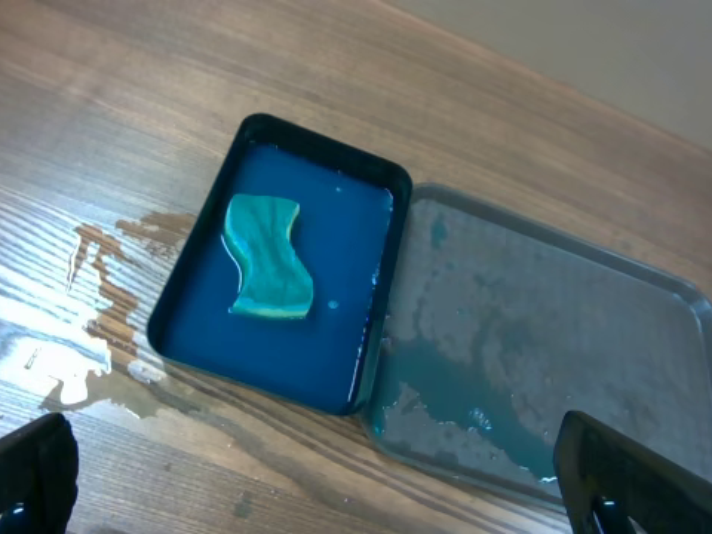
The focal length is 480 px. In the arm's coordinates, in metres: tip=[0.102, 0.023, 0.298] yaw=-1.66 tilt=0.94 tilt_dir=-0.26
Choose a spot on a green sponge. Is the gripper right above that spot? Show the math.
Green sponge: pixel (275, 297)
Going straight down, the gripper lands at: (219, 488)
Error right in the image ≈ 0.032 m
Error up in the image ≈ 0.149 m
Image right, in the arm's axes = (cos(yaw), sin(yaw)) = (cos(-1.66), sin(-1.66)) = (-0.089, -0.996)
Image up, in the arm's axes = (-sin(yaw), cos(yaw)) = (0.996, -0.089)
Move = error right × image right + error up × image up = 0.032 × (-0.089, -0.996) + 0.149 × (0.996, -0.089) = (0.146, -0.045) m
Goal = tip + move = (0.102, 0.023) + (0.146, -0.045) = (0.248, -0.022) m
Distance to move = √(0.146² + (-0.045)²) = 0.153 m
Lined up (within 0.02 m)? 0.153 ≥ 0.02, so no
